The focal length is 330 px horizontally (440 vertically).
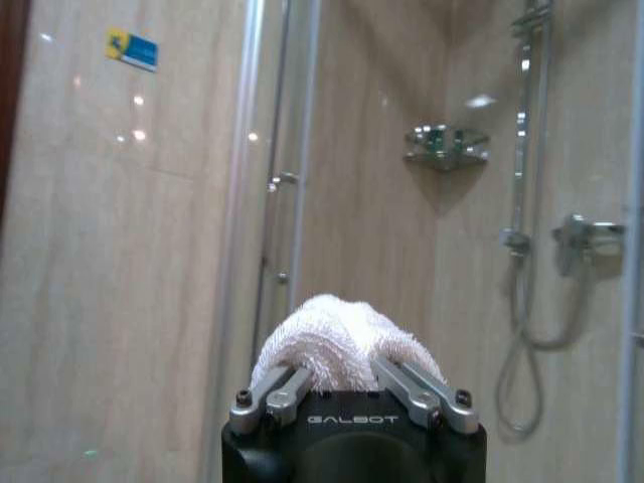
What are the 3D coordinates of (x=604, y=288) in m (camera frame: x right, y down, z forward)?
(0.718, 0.082, 0.851)

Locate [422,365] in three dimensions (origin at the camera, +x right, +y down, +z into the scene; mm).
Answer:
(53, 50, 184)

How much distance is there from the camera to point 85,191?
857mm

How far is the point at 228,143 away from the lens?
1015mm

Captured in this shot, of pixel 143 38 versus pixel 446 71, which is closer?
pixel 143 38

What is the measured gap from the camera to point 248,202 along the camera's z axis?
1016 mm

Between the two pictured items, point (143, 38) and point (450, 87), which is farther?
point (450, 87)

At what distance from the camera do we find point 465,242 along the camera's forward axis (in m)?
1.250

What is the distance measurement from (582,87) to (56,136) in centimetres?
145.2

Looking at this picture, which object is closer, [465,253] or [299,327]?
[299,327]

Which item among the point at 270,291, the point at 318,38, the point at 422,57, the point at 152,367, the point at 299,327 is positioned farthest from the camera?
the point at 422,57

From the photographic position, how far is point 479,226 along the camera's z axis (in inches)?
47.41

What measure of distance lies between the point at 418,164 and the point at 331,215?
430mm

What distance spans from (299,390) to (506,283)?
1115 mm

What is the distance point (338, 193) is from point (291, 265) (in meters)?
0.616

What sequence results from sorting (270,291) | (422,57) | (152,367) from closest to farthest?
(270,291) < (152,367) < (422,57)

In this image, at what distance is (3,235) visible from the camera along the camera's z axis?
78.7cm

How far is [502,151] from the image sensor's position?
1.155 m

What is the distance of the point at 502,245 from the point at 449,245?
23.1cm

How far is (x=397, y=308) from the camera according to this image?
4.232 feet

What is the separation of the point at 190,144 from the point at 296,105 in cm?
45.8

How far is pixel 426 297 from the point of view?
4.424 ft

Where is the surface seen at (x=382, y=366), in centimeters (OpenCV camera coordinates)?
(2.8, 4.6, 16.6)
